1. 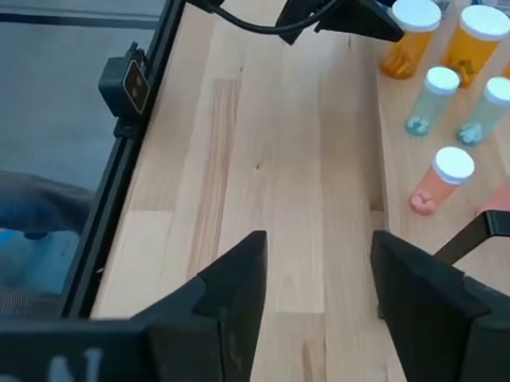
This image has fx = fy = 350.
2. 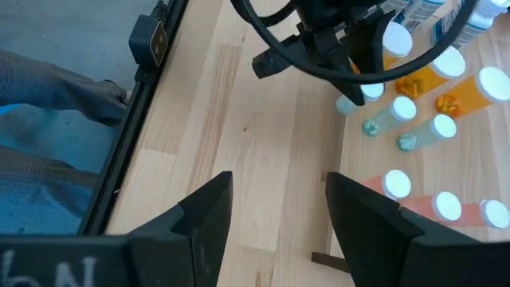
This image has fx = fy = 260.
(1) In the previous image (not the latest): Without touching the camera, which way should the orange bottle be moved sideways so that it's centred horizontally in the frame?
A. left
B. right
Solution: A. left
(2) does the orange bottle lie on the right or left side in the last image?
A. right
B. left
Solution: A. right
